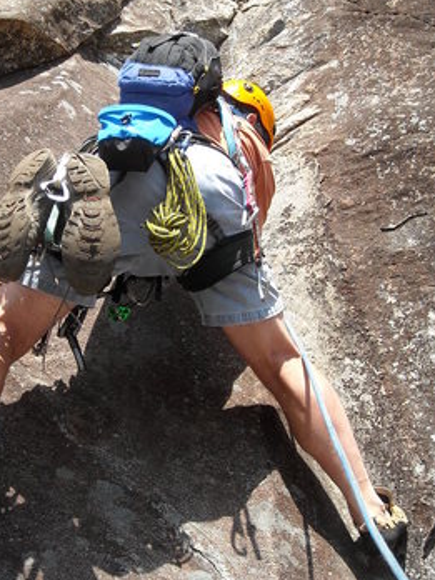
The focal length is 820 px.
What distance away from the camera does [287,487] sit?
4428 millimetres

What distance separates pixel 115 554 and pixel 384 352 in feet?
6.76

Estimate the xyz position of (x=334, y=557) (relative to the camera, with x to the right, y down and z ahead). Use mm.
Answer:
(573, 1315, 4233)

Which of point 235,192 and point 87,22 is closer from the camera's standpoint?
point 235,192

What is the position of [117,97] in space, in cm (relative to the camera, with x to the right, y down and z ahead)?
(-84, -162, 676)

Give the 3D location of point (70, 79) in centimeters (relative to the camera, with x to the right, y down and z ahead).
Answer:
(-120, -172, 655)

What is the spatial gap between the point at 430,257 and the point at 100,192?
2.49m

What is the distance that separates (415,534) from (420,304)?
1.37m

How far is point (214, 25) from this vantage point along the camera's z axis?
7.88m

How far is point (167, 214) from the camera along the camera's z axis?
12.6 ft

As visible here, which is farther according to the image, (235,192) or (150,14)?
(150,14)

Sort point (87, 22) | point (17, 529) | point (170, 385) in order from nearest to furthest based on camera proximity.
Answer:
point (17, 529) → point (170, 385) → point (87, 22)

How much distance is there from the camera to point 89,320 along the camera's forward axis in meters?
5.12

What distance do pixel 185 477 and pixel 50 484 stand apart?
0.72m

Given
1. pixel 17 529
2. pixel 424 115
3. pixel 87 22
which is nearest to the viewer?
pixel 17 529

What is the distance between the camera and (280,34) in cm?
735

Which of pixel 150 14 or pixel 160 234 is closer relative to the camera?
pixel 160 234

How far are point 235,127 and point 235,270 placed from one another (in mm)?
956

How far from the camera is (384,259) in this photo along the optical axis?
5381 millimetres

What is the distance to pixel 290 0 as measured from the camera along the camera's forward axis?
24.9 ft

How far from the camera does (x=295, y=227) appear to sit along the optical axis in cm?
584

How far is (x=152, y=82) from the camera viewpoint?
406 centimetres

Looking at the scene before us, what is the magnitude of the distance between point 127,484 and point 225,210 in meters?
1.44
